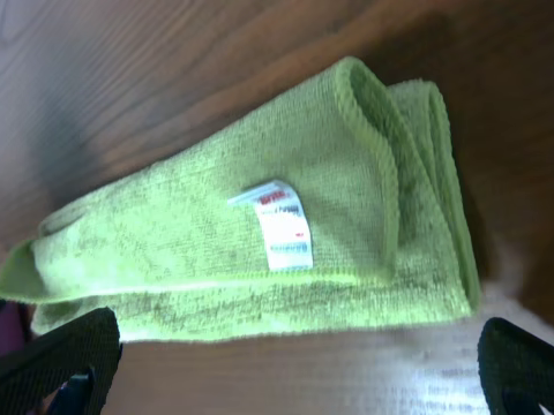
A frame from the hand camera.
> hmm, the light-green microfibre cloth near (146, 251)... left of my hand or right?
Left!
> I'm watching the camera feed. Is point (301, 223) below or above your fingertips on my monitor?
Above.
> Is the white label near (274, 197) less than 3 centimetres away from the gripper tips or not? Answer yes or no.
No.
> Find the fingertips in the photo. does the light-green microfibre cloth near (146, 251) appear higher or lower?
Higher.
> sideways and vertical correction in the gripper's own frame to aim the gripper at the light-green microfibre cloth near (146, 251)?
Left by 7.4 centimetres; down by 2.4 centimetres.
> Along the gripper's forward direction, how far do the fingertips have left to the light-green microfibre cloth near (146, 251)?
Roughly 8.2 centimetres.
